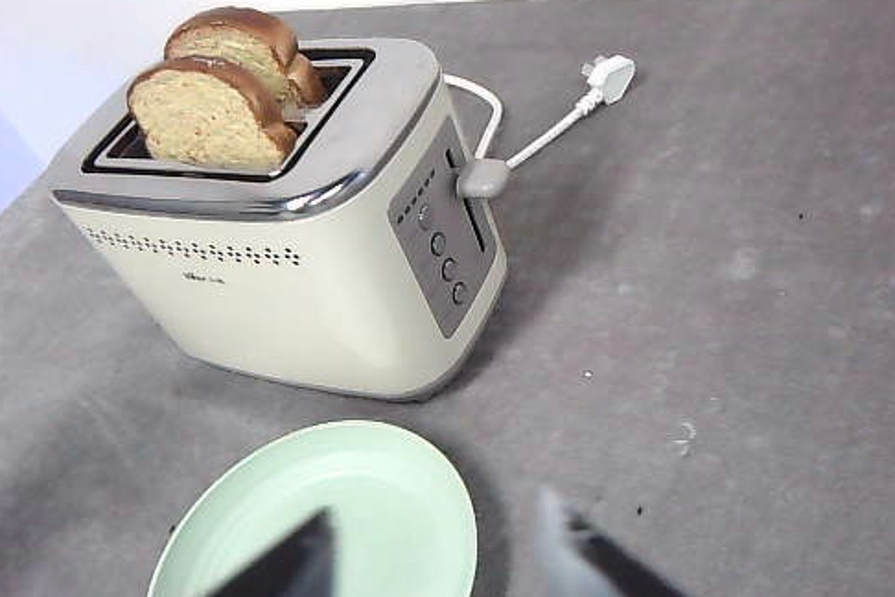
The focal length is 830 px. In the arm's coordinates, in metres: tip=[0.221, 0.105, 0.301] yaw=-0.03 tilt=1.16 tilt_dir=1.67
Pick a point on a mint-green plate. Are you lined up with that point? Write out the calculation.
Mint-green plate: pixel (391, 564)
Where the gripper would land if it went straight down: below the image
Error right in the image ≈ -0.106 m
Error up in the image ≈ 0.171 m
Image right, in the arm's axes = (cos(yaw), sin(yaw)) = (cos(-0.03), sin(-0.03)) = (1.000, -0.030)
Image up, in the arm's axes = (-sin(yaw), cos(yaw)) = (0.030, 1.000)
Move = error right · image right + error up · image up = -0.106 · (1.000, -0.030) + 0.171 · (0.030, 1.000) = (-0.101, 0.174) m
Target = tip + move = (0.221, 0.105) + (-0.101, 0.174) = (0.120, 0.279) m
Distance to move = √((-0.101)² + 0.174²) = 0.201 m
Lined up (within 0.02 m)? 0.201 ≥ 0.02, so no
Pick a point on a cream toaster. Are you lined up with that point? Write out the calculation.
Cream toaster: pixel (295, 240)
Where the gripper would land if it went straight down: below the image
Error right in the image ≈ -0.114 m
Error up in the image ≈ 0.271 m
Image right, in the arm's axes = (cos(yaw), sin(yaw)) = (cos(-0.03), sin(-0.03)) = (1.000, -0.030)
Image up, in the arm's axes = (-sin(yaw), cos(yaw)) = (0.030, 1.000)
Move = error right · image right + error up · image up = -0.114 · (1.000, -0.030) + 0.271 · (0.030, 1.000) = (-0.106, 0.274) m
Target = tip + move = (0.221, 0.105) + (-0.106, 0.274) = (0.115, 0.379) m
Distance to move = √((-0.106)² + 0.274²) = 0.294 m
Lined up (within 0.02 m)? 0.294 ≥ 0.02, so no
